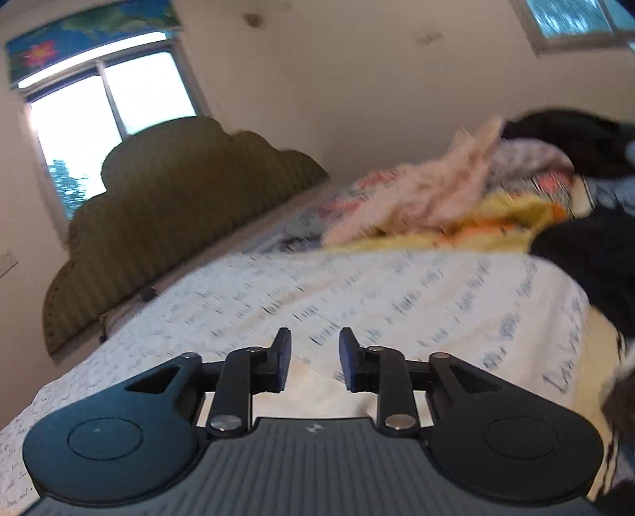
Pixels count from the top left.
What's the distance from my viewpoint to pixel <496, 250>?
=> Approximately 0.37 meters.
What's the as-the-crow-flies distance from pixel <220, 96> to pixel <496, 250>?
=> Just about 1.88 meters.
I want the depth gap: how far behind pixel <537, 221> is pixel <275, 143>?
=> About 1.52 meters.
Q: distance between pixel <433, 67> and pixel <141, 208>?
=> Roughly 1.75 meters in a straight line.
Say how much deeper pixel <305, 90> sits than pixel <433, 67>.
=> 0.60 meters.
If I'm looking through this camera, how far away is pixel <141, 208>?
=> It's roughly 1.33 meters from the lens.
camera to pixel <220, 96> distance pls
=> 1.63 meters from the camera.
